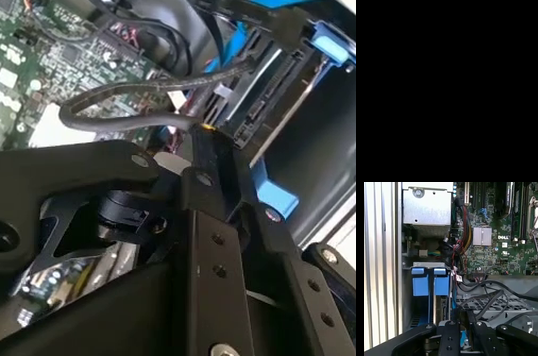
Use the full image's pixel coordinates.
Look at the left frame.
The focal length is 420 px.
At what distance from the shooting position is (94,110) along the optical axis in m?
0.35

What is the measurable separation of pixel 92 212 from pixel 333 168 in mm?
167

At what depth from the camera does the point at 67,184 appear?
0.09 meters

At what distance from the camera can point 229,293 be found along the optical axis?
8.1 centimetres

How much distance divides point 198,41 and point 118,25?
0.203 feet

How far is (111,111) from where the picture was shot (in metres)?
0.35

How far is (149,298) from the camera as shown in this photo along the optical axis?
8.1cm

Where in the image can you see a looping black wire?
(127,120)

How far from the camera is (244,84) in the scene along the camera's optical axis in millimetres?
221

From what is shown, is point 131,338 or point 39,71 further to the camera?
point 39,71

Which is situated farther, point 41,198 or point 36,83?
point 36,83

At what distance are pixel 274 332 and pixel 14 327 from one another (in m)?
0.05

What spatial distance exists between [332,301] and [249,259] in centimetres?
2.7

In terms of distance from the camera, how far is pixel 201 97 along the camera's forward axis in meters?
0.27

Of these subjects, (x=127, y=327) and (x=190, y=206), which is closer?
(x=127, y=327)

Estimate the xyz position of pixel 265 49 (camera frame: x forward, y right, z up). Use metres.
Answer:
(0.208, 0.044, 0.064)

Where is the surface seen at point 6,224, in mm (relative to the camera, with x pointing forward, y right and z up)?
(76, -30, -8)

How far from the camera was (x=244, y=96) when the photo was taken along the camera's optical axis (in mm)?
207
